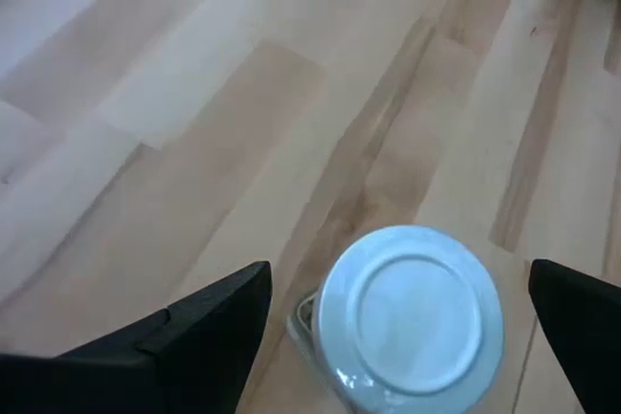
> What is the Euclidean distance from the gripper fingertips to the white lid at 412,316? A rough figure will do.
3 cm
